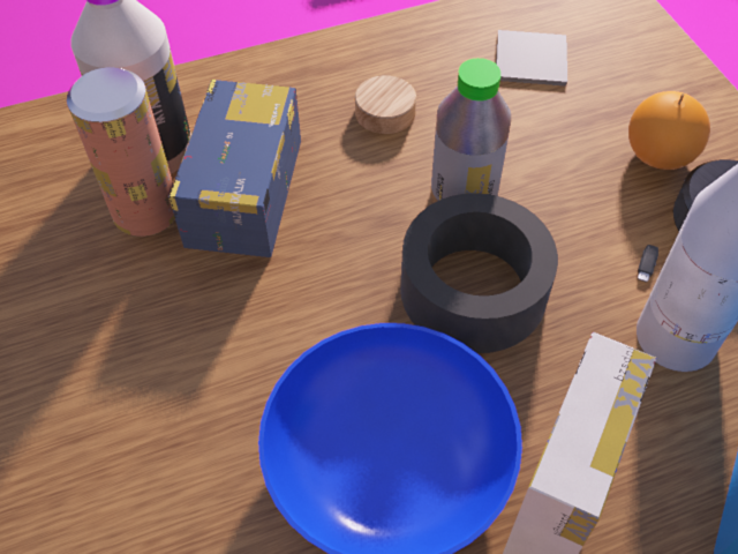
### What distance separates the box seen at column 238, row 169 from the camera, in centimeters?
64.5 cm.

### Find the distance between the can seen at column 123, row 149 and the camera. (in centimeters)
60.4 cm.

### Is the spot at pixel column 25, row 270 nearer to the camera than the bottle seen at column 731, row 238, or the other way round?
The bottle seen at column 731, row 238.

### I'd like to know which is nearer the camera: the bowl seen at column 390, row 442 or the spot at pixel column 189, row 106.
The bowl seen at column 390, row 442.

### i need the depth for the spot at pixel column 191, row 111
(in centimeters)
76.9 cm.

